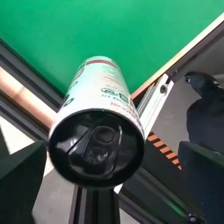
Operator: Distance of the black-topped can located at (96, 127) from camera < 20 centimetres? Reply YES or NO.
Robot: YES.
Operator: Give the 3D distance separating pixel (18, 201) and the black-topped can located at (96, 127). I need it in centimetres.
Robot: 5.8 centimetres.
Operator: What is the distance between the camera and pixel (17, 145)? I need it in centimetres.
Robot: 31.3 centimetres.
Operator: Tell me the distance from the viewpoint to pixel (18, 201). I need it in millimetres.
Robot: 73 millimetres.
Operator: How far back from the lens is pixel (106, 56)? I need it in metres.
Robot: 0.261 metres.
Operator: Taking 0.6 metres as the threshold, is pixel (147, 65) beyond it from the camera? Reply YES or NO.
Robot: NO.
